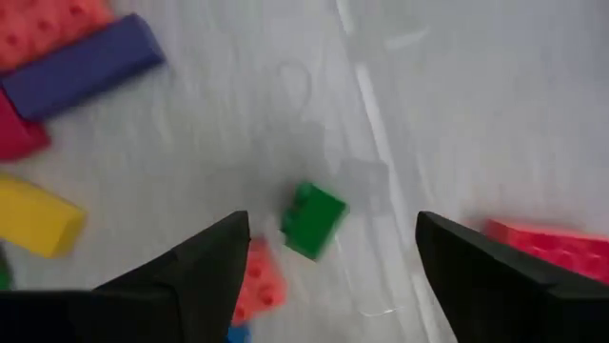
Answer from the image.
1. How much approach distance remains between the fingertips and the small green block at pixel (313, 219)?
34 millimeters
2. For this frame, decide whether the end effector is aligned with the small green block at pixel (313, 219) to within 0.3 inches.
No
